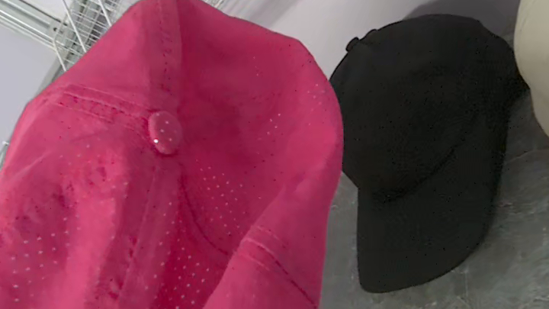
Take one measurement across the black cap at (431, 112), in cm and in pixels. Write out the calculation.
True size ≈ 19.1 cm
Endpoints: (418, 17), (454, 266)
Size in pixels = √((454 - 418)² + (266 - 17)²) = 252 px
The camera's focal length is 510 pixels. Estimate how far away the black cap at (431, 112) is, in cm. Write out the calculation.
Depth = focal length × true size / size in pixels = 510 × 19.1 / 252 = 38.7 cm
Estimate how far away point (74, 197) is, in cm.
17.3
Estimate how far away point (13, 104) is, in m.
0.78
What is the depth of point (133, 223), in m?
0.17
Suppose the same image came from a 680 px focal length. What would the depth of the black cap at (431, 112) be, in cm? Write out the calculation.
Depth = focal length × true size / size in pixels = 680 × 19.1 / 252 = 51.5 cm
